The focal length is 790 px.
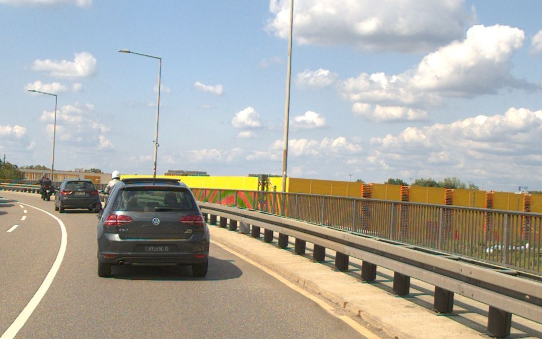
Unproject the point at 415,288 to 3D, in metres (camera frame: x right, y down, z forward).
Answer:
(1.92, 1.51, 10.70)

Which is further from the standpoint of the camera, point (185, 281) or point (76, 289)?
point (185, 281)

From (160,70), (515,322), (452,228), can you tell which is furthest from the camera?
(160,70)

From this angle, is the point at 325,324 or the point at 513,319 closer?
the point at 513,319

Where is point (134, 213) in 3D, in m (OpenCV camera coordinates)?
(-1.95, 0.60, 11.11)

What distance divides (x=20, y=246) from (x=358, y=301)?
9.41 meters

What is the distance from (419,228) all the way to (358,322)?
8.42m

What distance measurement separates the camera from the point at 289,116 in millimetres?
27725

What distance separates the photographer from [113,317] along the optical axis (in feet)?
27.9

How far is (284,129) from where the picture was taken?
27.5 m

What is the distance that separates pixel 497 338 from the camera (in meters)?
7.41

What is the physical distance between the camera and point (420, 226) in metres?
16.6

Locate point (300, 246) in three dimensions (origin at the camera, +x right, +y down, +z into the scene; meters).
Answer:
(0.56, 1.41, 15.29)

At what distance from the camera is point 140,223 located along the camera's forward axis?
11.1 meters

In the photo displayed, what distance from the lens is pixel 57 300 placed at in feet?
30.9

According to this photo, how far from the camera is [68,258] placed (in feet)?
46.9

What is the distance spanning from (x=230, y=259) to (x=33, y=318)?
6.74 metres

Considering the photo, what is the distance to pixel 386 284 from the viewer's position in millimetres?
10992

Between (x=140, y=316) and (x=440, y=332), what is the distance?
10.3ft

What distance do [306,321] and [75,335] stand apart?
8.28 feet

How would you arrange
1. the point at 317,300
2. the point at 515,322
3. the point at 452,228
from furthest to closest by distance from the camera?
the point at 452,228
the point at 317,300
the point at 515,322

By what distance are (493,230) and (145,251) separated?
610 cm

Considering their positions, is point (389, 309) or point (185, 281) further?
point (185, 281)
